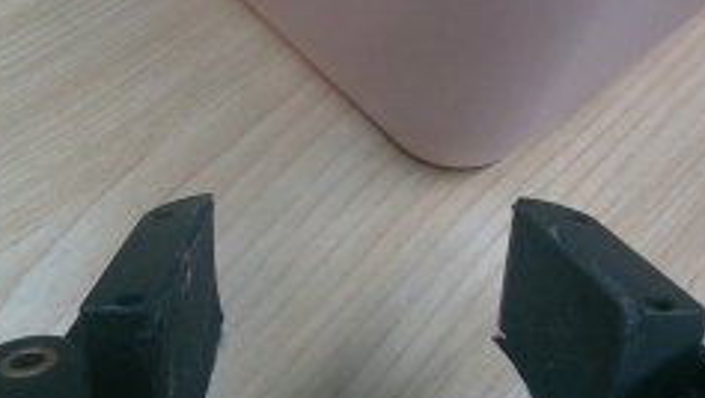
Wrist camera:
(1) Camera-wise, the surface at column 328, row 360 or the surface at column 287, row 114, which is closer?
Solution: The surface at column 328, row 360
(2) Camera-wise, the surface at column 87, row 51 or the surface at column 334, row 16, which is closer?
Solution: The surface at column 334, row 16
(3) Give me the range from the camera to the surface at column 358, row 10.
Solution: 144 millimeters
